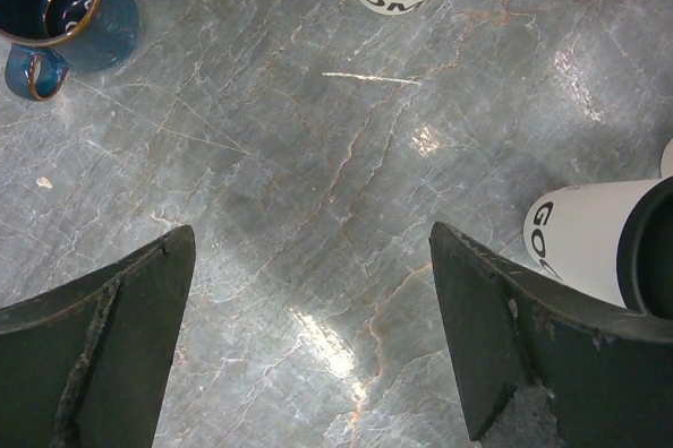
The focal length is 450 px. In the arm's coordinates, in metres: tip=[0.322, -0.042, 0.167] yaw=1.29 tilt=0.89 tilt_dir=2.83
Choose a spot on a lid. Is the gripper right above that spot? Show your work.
Lid: at (646, 238)
Spot straight below the gripper: (306, 207)
Gap right in the image ≈ 0.152 m
Gap up in the image ≈ -0.009 m
Image right, in the arm's axes = (cos(yaw), sin(yaw)) = (cos(1.29), sin(1.29)) = (0.277, 0.961)
Image up, in the arm's axes = (-sin(yaw), cos(yaw)) = (-0.961, 0.277)
Move = gap right × image right + gap up × image up = 0.152 × (0.277, 0.961) + (-0.009) × (-0.961, 0.277) = (0.051, 0.144) m
New position = tip + move = (0.322, -0.042) + (0.051, 0.144) = (0.373, 0.102) m
Distance to move = √(0.051² + 0.144²) = 0.153 m
Lined up (within 0.02 m)? 0.153 ≥ 0.02, so no
